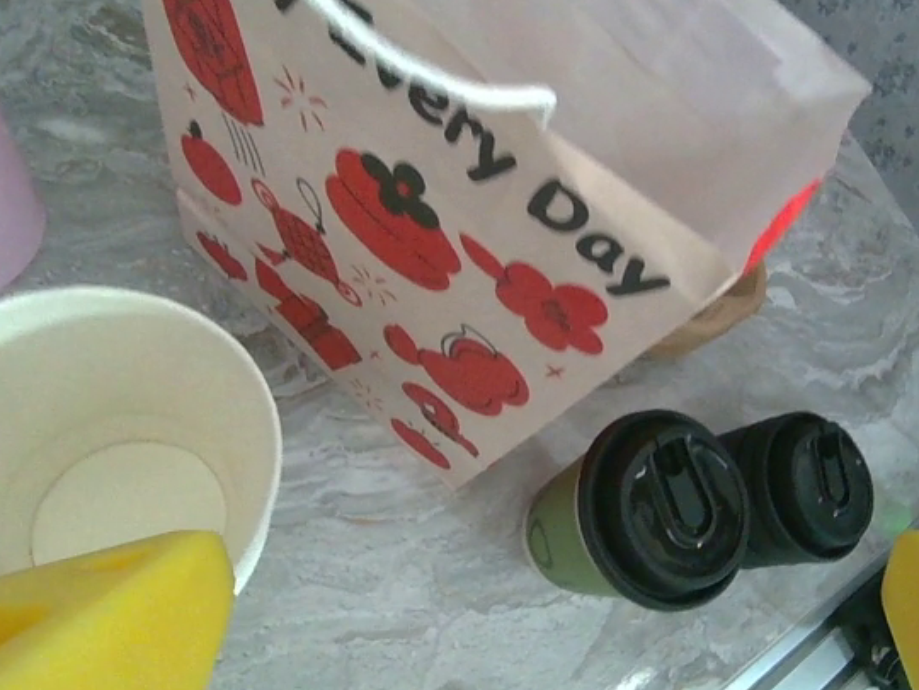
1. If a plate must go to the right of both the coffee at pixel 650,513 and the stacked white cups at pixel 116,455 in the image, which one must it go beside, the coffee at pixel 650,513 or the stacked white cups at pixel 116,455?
The coffee.
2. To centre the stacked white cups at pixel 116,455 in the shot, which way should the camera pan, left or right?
Left.
